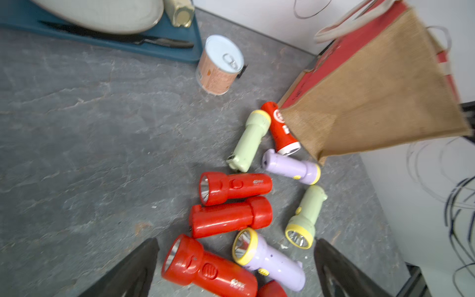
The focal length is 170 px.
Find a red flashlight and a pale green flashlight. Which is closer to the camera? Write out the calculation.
Red flashlight: at (221, 187), depth ≈ 22.9 cm
Pale green flashlight: at (300, 226), depth ≈ 27.7 cm
Depths: 22.9 < 27.7
Answer: red flashlight
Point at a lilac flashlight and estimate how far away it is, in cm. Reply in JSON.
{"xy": [254, 255], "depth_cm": 22.1}
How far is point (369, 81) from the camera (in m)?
0.28
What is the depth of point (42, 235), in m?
0.17
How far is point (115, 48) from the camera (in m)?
0.27
